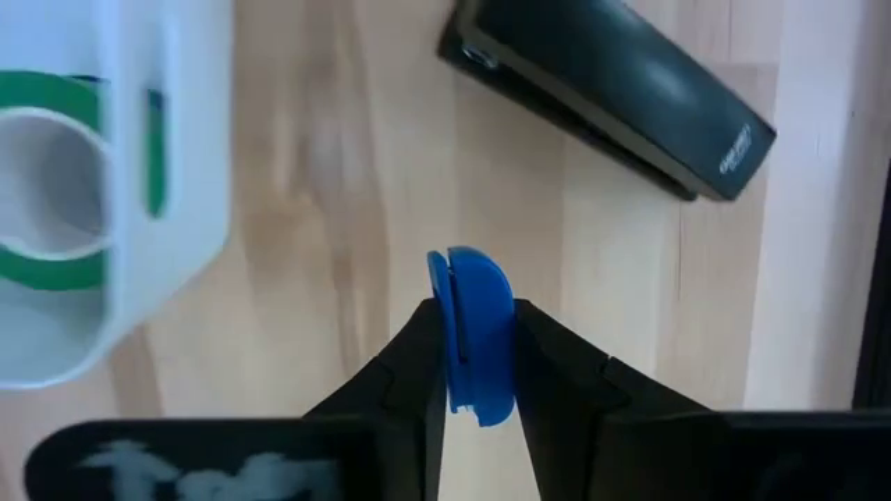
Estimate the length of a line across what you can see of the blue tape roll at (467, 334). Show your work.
Actual size ≈ 4.0 cm
Edges: (465, 246), (492, 425)
Size in the image = √((492 − 465)² + (425 − 246)²) = 181 px
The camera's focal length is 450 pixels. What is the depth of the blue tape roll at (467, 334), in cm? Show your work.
Distance = focal length × actual size / size in the image = 450 × 4.0 / 181 = 9.9 cm
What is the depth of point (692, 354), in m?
0.202
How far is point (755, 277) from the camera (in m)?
0.194
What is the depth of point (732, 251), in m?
0.191
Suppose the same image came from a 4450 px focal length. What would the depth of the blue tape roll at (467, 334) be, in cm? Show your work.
Distance = focal length × actual size / size in the image = 4450 × 4.0 / 181 = 98.3 cm
